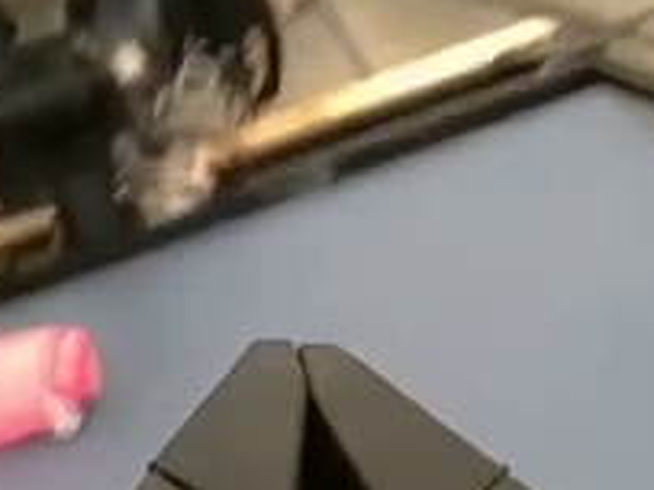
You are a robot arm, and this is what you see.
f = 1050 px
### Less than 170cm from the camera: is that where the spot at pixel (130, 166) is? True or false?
true

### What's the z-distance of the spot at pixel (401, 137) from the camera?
75.7cm

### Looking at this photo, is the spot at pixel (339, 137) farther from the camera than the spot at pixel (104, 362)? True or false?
true

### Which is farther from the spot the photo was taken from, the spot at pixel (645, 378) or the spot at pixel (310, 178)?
the spot at pixel (310, 178)

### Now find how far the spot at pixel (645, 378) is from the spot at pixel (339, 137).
35.8cm

